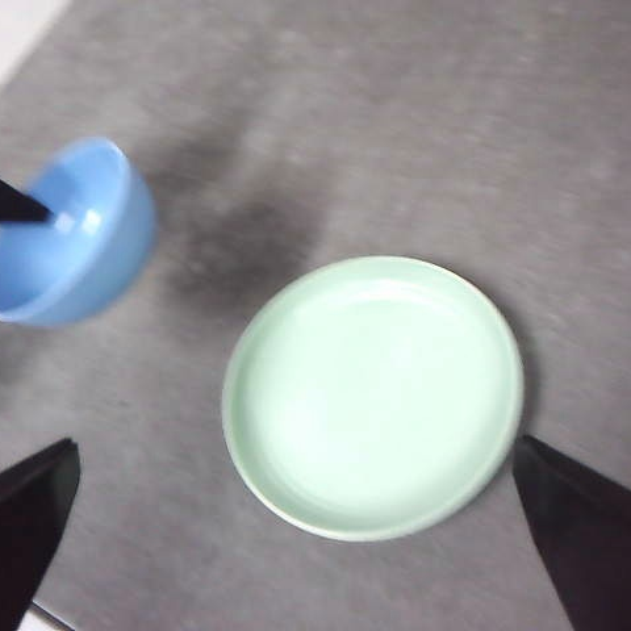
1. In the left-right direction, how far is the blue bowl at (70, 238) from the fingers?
The lateral shift required before the jaws line up with the blue bowl is 6.7 inches left.
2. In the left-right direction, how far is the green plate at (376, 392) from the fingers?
The lateral shift required before the jaws line up with the green plate is 2.2 inches right.
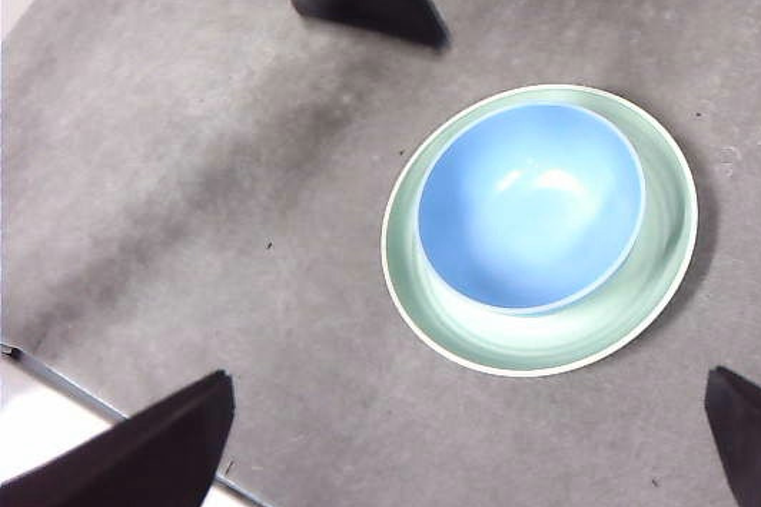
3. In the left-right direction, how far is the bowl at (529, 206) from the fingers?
The lateral shift required before the jaws line up with the bowl is 1.6 inches right.
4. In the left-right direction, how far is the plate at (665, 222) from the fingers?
The lateral shift required before the jaws line up with the plate is 4.7 inches right.
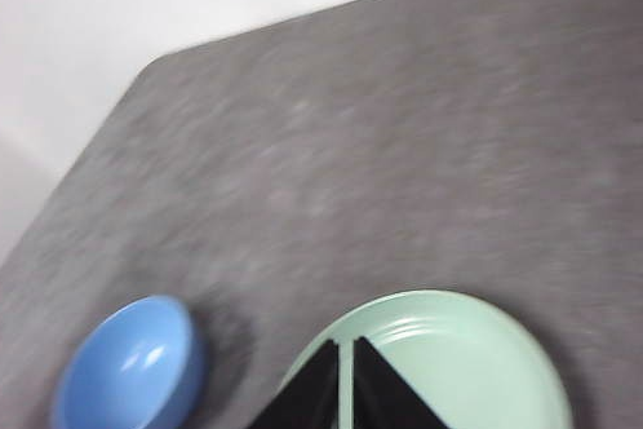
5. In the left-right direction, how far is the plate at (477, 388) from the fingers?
The lateral shift required before the jaws line up with the plate is 3.3 inches right.
